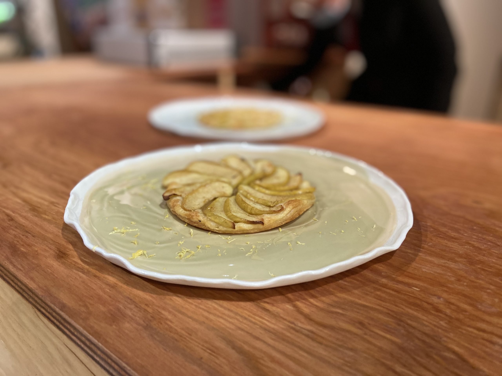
### How long is it, the apple tart at 236,194? I need it in cm. Tell me briefly.
The physical length of the apple tart at 236,194 comes to roughly 12.9 centimeters.

